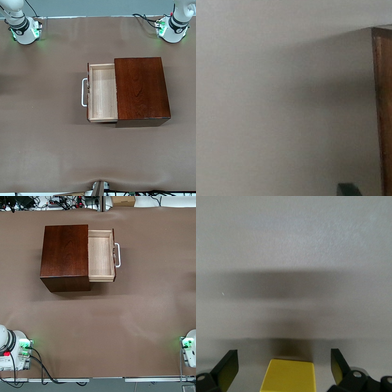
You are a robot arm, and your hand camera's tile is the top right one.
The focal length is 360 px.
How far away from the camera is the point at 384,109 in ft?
1.624

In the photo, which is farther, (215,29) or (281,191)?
(281,191)

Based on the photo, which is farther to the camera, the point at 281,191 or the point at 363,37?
the point at 281,191

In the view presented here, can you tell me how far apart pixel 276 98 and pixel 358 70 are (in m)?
0.120

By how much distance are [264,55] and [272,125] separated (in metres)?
0.100

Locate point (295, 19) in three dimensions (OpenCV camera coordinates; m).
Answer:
(0.002, -0.107, 0.491)

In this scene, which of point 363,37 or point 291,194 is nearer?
point 363,37

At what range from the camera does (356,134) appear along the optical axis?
0.533 metres

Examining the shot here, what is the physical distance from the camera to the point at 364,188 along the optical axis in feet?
1.813

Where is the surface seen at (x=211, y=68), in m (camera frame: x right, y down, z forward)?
(-0.116, -0.042, 0.501)

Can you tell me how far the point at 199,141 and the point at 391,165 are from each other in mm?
265

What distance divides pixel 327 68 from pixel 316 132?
9.4cm

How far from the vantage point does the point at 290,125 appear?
0.526m

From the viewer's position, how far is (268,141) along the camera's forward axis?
529 millimetres

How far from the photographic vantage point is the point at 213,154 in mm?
530

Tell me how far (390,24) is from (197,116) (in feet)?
0.969

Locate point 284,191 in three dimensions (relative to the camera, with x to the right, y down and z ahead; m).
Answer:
(-0.015, 0.136, 0.548)

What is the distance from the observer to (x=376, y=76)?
0.510 meters

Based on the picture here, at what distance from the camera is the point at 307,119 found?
52.5cm

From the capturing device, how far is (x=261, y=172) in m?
0.540

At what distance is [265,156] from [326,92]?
0.421 feet
